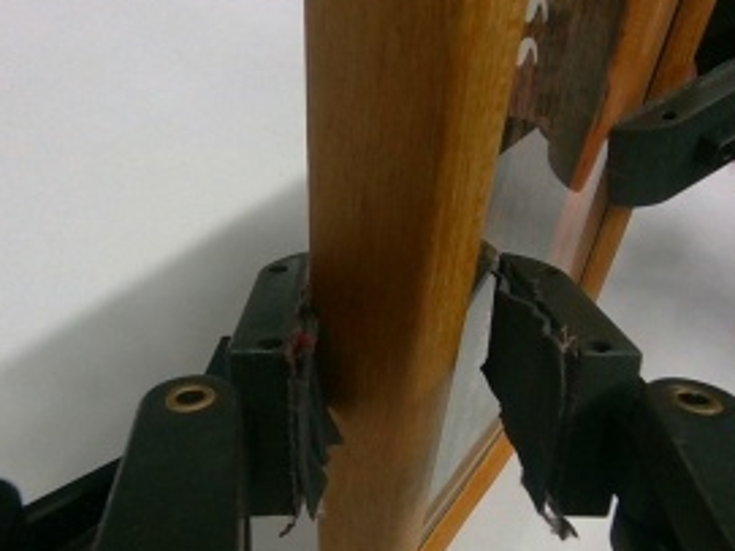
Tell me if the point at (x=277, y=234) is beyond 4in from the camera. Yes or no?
Yes
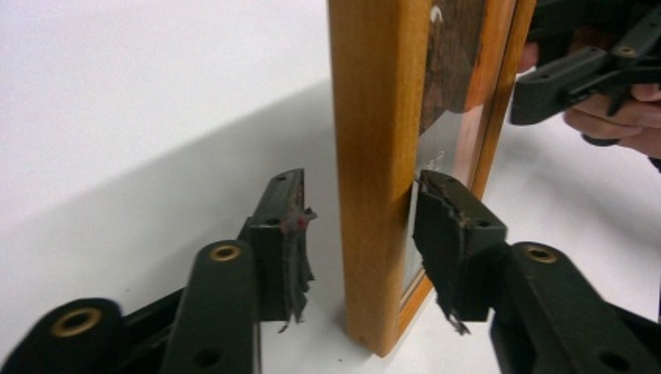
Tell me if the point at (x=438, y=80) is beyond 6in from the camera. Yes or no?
No
